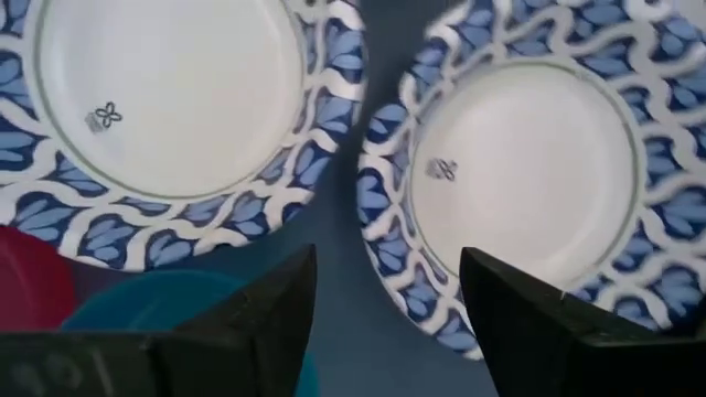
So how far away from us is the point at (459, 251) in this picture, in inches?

8.0 inches from the camera.

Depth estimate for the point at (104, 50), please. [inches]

7.0 inches, roughly.

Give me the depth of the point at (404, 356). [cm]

Around 20.2 centimeters.

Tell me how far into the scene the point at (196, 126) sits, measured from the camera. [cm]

Its depth is about 18.7 centimeters.

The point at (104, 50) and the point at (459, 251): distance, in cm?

Roughly 21.5 centimeters.

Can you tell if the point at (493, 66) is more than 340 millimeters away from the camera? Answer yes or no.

No

